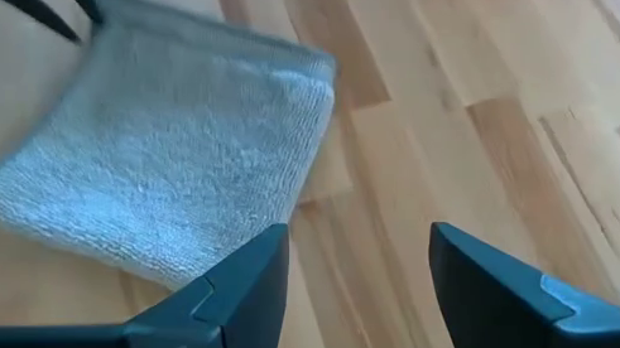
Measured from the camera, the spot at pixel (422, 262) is 225 mm away.
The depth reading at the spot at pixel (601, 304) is 64 mm.
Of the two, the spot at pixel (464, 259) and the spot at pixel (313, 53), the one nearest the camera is the spot at pixel (464, 259).
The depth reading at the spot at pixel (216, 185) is 229 mm.
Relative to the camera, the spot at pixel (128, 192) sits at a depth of 226 mm.
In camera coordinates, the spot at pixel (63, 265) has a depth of 215 mm.
